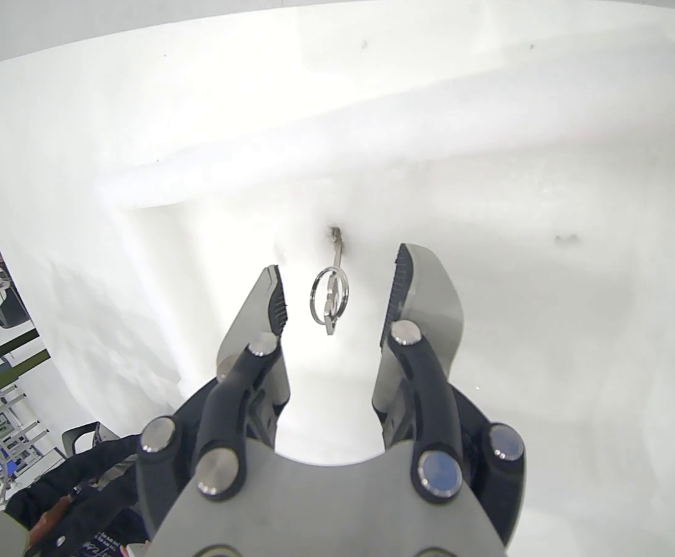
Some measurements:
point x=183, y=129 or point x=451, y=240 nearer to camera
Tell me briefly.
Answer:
Out of point x=183, y=129 and point x=451, y=240, closest to the camera is point x=451, y=240.
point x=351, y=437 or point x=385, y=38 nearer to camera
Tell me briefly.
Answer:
Out of point x=351, y=437 and point x=385, y=38, closest to the camera is point x=385, y=38.
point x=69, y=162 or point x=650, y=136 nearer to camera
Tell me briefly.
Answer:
Out of point x=69, y=162 and point x=650, y=136, closest to the camera is point x=650, y=136.
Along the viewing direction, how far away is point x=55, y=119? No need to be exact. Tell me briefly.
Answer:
Point x=55, y=119 sits 0.22 m from the camera.
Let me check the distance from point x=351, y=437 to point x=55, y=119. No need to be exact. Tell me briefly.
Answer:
The distance separating point x=351, y=437 and point x=55, y=119 is roughly 0.34 m.
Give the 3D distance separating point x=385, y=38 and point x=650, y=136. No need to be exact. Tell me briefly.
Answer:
From point x=385, y=38 to point x=650, y=136 it is 0.10 m.
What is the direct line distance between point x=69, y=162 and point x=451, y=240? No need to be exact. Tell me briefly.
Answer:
The estimated distance from point x=451, y=240 to point x=69, y=162 is 0.30 m.
